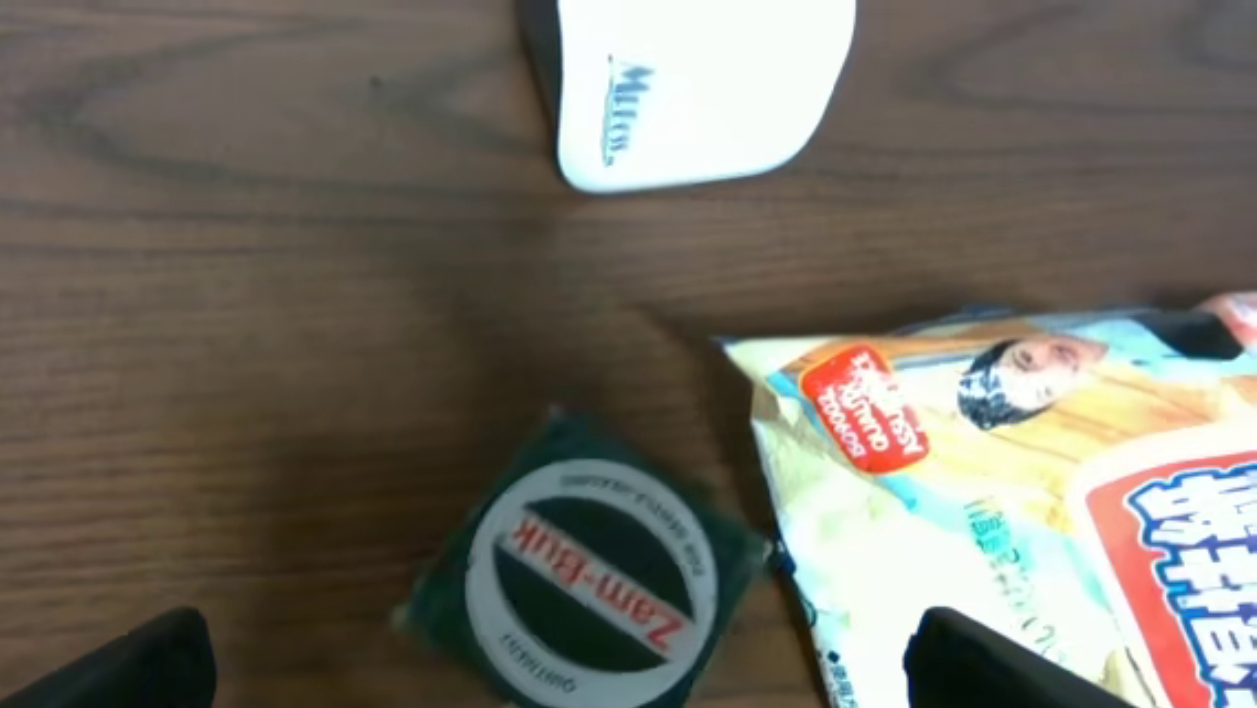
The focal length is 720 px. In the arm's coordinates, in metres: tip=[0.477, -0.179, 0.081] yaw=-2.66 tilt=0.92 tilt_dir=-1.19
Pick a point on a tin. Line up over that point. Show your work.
Tin: at (587, 596)
Where the gripper would land: (511, 686)
Offset right in the picture ≈ 0.016 m
Offset up in the picture ≈ 0.019 m
Picture right, in the arm's axes = (cos(yaw), sin(yaw)) = (cos(-2.66), sin(-2.66)) = (-0.886, -0.463)
Picture up, in the arm's axes = (-sin(yaw), cos(yaw)) = (0.463, -0.886)
Move = offset right × picture right + offset up × picture up = 0.016 × (-0.886, -0.463) + 0.019 × (0.463, -0.886) = (-0.005, -0.024) m
Goal = tip + move = (0.477, -0.179) + (-0.005, -0.024) = (0.472, -0.203) m
Length of the move = √((-0.005)² + (-0.024)²) = 0.025 m
Lined up to begin with (within 0.02 m)? 0.025 ≥ 0.02, so no
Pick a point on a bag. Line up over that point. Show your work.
Bag: at (1037, 508)
Where the gripper would land: (511, 686)
Offset right in the picture ≈ 0.108 m
Offset up in the picture ≈ 0.035 m
Picture right, in the arm's axes = (cos(yaw), sin(yaw)) = (cos(-2.66), sin(-2.66)) = (-0.886, -0.463)
Picture up, in the arm's axes = (-sin(yaw), cos(yaw)) = (0.463, -0.886)
Move = offset right × picture right + offset up × picture up = 0.108 × (-0.886, -0.463) + 0.035 × (0.463, -0.886) = (-0.079, -0.081) m
Goal = tip + move = (0.477, -0.179) + (-0.079, -0.081) = (0.398, -0.260) m
Length of the move = √((-0.079)² + (-0.081)²) = 0.113 m
Lined up to begin with (within 0.02 m)? 0.113 ≥ 0.02, so no
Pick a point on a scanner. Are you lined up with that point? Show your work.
Scanner: at (695, 89)
Where the gripper would land: (511, 686)
Offset right in the picture ≈ 0.044 m
Offset up in the picture ≈ 0.158 m
Picture right, in the arm's axes = (cos(yaw), sin(yaw)) = (cos(-2.66), sin(-2.66)) = (-0.886, -0.463)
Picture up, in the arm's axes = (-sin(yaw), cos(yaw)) = (0.463, -0.886)
Move = offset right × picture right + offset up × picture up = 0.044 × (-0.886, -0.463) + 0.158 × (0.463, -0.886) = (0.034, -0.160) m
Goal = tip + move = (0.477, -0.179) + (0.034, -0.160) = (0.511, -0.339) m
Length of the move = √(0.034² + (-0.160)²) = 0.164 m
Lined up (within 0.02 m)? 0.164 ≥ 0.02, so no
